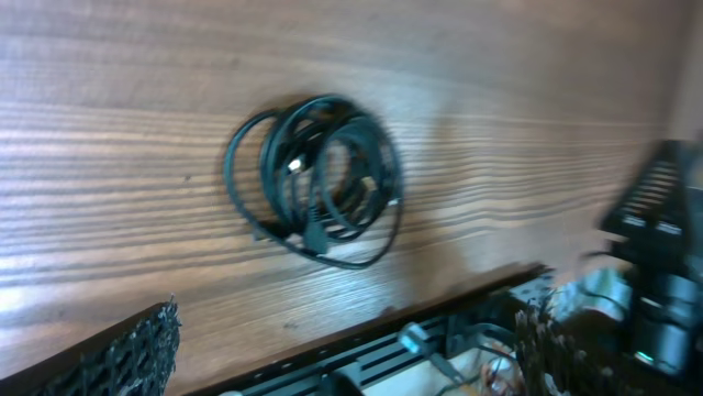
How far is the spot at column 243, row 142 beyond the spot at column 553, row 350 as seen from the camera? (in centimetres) It's 19.5 cm farther away.
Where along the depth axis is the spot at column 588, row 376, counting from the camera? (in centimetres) Its depth is about 6.8 cm.
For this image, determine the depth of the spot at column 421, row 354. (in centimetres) Looks like 41.5 cm.
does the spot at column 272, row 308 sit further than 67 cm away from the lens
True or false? false
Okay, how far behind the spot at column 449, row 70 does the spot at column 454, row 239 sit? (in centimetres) Depth difference is 6.5 cm.
